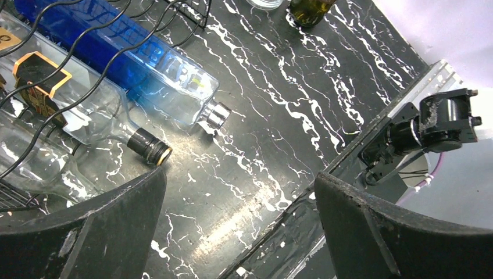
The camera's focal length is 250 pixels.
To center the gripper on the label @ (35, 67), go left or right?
Left.

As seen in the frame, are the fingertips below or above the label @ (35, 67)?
Below.

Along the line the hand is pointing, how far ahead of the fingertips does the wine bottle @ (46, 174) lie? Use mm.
62 millimetres.

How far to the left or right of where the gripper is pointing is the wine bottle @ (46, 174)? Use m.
0.208 metres to the left.

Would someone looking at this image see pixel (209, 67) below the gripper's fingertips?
No.

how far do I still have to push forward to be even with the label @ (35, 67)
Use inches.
6.0 inches.

